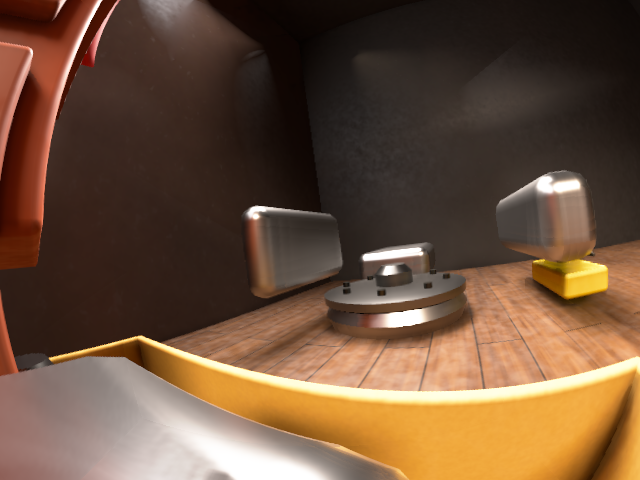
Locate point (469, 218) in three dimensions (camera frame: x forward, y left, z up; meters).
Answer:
(1.885, -1.205, 0.173)

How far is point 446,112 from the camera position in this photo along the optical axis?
1.910m

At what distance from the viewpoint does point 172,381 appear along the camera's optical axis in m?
0.283

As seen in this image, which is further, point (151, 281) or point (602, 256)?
point (602, 256)

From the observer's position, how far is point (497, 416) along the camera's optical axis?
115 mm

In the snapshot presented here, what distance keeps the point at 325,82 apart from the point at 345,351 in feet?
8.553

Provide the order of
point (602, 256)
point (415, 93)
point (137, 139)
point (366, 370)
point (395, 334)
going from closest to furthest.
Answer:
1. point (366, 370)
2. point (395, 334)
3. point (137, 139)
4. point (602, 256)
5. point (415, 93)

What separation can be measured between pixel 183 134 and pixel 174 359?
50.29 inches

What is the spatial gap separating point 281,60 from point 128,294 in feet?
7.943

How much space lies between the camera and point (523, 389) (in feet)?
0.371

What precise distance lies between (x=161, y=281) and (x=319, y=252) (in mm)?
724

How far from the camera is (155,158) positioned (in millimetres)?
1036

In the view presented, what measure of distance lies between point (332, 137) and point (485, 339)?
224.1 cm

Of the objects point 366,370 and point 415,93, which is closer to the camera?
point 366,370

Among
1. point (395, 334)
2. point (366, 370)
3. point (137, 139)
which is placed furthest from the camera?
point (137, 139)

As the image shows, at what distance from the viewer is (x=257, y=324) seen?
119.9cm

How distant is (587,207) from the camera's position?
46.4 cm

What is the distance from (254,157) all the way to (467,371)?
1691 mm

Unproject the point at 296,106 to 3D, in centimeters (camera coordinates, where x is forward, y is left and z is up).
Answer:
(232.5, 22.8, 129.5)

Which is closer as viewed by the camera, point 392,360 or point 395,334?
point 392,360

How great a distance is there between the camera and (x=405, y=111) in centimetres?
208.0

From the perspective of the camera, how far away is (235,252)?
1461mm

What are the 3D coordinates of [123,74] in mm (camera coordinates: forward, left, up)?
(835, 943, 794)
